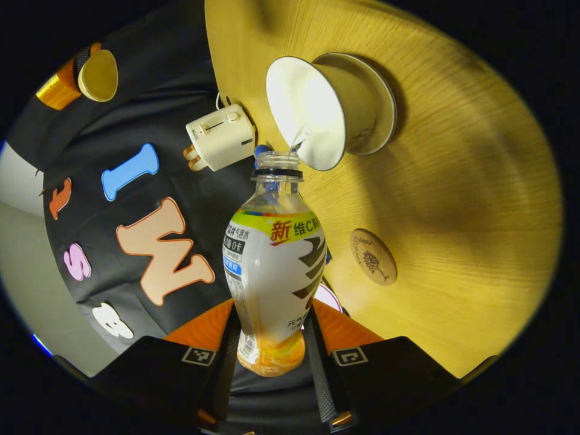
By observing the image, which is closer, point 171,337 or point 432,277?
point 171,337

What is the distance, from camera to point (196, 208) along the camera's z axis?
62.2 cm

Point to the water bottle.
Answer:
(273,266)

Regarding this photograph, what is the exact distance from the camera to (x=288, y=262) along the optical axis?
0.085 meters

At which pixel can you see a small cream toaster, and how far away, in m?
(220, 136), 0.392 m

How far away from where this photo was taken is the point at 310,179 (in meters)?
0.313

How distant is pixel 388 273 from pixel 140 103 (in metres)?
0.916

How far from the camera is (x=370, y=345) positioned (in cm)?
6.4

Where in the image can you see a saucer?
(381, 115)

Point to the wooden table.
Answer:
(462, 181)

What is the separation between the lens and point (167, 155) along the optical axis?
55.3 centimetres

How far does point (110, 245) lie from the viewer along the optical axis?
0.525 meters

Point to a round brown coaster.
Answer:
(373, 256)

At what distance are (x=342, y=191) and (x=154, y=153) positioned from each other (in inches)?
26.08

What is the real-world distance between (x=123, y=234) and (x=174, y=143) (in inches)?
17.57

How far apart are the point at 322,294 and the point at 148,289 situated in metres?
0.638

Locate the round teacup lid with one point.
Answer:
[98,75]

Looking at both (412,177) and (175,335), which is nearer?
(175,335)

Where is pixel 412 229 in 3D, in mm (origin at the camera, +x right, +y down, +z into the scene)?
(111, 11, 149)

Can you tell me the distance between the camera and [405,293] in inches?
7.86

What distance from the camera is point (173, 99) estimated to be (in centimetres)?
48.6

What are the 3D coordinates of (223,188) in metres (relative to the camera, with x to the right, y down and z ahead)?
(-0.233, -0.116, 0.643)

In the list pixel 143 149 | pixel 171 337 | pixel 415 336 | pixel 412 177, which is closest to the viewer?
pixel 171 337
